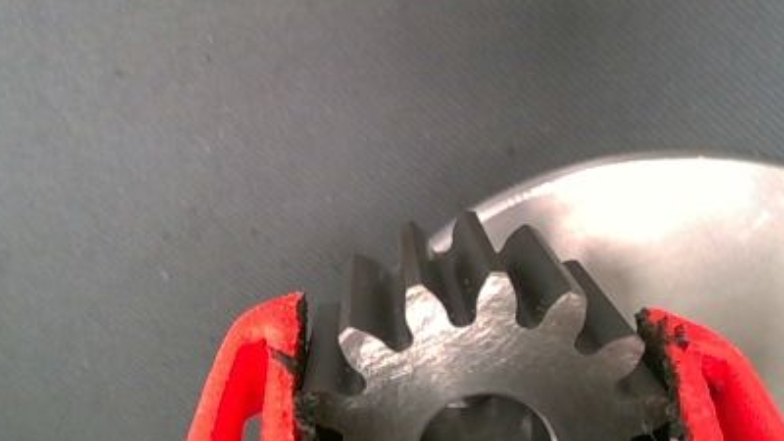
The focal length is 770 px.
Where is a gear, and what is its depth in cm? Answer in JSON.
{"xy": [481, 387], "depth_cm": 7.9}
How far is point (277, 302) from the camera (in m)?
0.086
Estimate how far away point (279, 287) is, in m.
0.147
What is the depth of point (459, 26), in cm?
13.7
